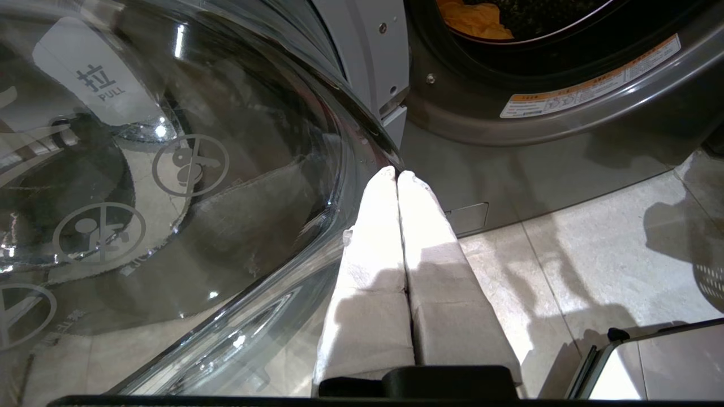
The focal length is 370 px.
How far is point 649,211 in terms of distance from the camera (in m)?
0.723

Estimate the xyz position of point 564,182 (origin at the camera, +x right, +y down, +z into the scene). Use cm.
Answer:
(37.3, -4.7, 65.9)

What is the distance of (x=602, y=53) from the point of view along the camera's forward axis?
482 mm

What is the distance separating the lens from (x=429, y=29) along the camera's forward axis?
0.404 metres

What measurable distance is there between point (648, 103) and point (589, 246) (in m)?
0.298

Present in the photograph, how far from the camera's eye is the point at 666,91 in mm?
512

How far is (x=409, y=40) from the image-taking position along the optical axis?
1.346 feet

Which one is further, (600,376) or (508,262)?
(508,262)

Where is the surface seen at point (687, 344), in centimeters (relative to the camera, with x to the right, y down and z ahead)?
(37.7, 15.4, 41.7)

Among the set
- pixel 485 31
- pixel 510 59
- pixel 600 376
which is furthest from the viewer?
pixel 485 31

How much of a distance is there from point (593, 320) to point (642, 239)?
0.192 meters

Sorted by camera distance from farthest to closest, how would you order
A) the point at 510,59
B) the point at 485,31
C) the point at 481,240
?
the point at 481,240
the point at 485,31
the point at 510,59

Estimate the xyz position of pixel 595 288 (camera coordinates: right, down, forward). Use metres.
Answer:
(0.445, 0.147, 0.681)

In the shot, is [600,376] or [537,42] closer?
[600,376]

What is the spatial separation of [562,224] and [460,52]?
0.479 m

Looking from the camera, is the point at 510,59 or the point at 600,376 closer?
the point at 600,376

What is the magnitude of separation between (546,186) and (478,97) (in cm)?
26.6

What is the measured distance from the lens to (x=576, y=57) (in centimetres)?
49.1

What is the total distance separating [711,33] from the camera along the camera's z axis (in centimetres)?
47.1

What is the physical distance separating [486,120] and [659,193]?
0.487 meters

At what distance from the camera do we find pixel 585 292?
0.680 m

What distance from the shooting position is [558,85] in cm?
49.7

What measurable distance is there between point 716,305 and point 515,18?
1.963ft
